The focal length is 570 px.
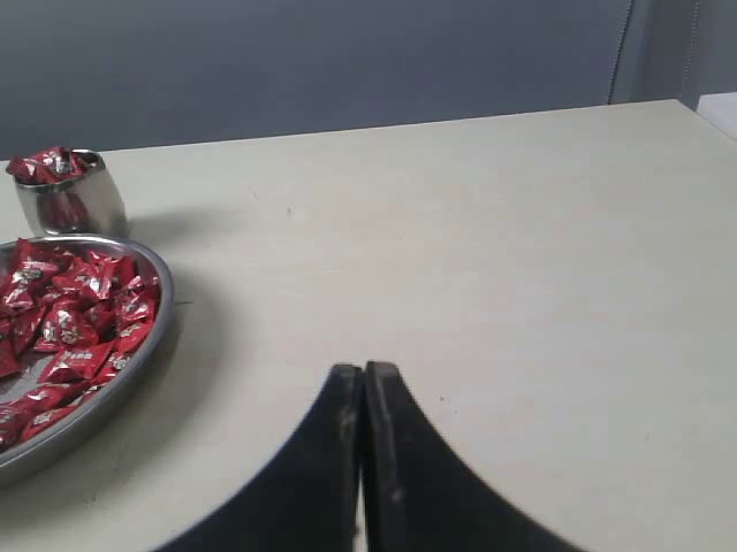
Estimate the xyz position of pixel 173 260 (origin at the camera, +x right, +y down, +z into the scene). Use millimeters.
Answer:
(-162, 7, 477)

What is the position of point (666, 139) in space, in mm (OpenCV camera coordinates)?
(303, -115, 580)

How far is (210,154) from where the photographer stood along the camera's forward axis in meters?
0.642

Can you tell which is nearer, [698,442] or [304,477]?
[304,477]

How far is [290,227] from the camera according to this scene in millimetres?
504

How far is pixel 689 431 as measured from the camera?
303mm

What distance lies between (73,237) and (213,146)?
9.69 inches

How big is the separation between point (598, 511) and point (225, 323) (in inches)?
10.21

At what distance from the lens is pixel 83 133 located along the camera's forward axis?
2.946 ft

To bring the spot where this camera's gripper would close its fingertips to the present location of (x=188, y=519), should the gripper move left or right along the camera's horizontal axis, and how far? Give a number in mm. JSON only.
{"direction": "left", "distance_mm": 89}

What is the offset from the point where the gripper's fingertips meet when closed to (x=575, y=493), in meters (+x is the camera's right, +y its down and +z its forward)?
(0.103, 0.086, 0.160)

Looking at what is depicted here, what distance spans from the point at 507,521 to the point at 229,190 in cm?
53.6

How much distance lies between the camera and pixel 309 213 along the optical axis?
52.1 centimetres

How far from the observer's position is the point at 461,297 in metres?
0.407

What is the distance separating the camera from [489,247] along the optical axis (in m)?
0.453

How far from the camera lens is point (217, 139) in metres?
0.927

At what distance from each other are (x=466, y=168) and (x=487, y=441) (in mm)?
320

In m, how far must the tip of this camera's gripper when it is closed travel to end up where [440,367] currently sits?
0.242

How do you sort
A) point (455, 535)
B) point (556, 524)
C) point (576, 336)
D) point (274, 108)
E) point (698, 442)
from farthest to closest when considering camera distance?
point (274, 108), point (576, 336), point (698, 442), point (556, 524), point (455, 535)

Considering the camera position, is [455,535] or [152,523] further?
[152,523]

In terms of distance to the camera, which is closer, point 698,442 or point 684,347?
point 698,442

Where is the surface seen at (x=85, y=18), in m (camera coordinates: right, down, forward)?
(-0.396, -0.330, 0.807)

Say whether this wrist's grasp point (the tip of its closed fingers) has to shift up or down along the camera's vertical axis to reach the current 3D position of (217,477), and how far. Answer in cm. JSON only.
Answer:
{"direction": "down", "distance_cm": 8.8}

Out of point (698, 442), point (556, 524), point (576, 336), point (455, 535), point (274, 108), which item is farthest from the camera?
point (274, 108)

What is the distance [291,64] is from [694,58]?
1.961ft

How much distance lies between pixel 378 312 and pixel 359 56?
587 mm

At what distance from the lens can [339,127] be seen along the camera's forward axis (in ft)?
3.073
